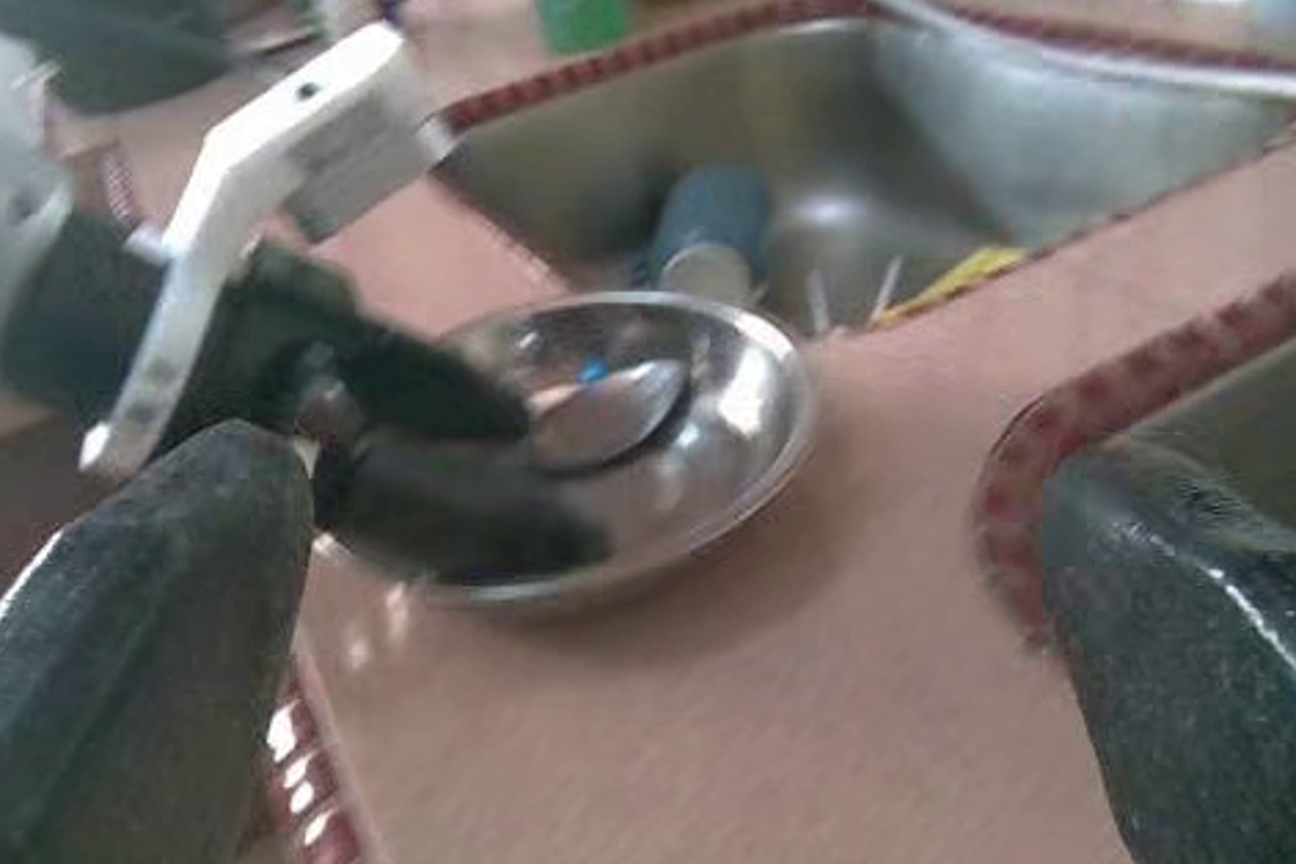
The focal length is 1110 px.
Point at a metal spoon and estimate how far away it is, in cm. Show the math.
Location: (592, 422)
Opposite edges: (529, 442), (680, 398)
Apparent size = √((680 − 529)² + (442 − 398)²) = 157 px
Physical size ≈ 4.7 cm
Depth = focal length × physical size ÷ apparent size = 1110 × 4.7 ÷ 157 = 33.2 cm
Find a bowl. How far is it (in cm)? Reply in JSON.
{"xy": [727, 449], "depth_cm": 31.3}
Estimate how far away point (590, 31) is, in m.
0.726
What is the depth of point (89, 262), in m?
0.231
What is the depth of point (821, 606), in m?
0.264
